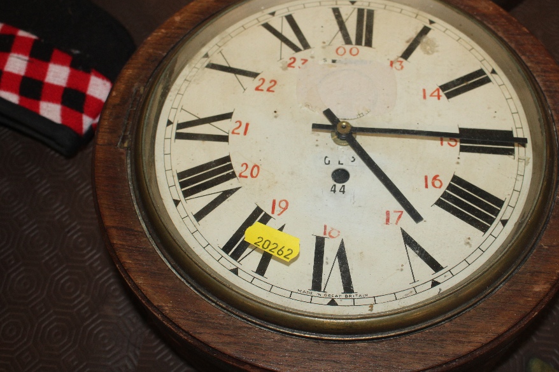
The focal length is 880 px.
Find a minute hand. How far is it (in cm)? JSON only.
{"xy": [442, 135], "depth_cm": 47.6}
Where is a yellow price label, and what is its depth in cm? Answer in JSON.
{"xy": [273, 241], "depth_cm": 44.8}
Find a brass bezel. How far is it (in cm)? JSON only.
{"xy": [328, 322], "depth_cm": 42.2}
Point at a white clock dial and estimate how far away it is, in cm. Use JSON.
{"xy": [353, 182], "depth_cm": 46.7}
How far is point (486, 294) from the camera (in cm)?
43.1
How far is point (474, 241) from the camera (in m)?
0.449
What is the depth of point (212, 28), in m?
0.509
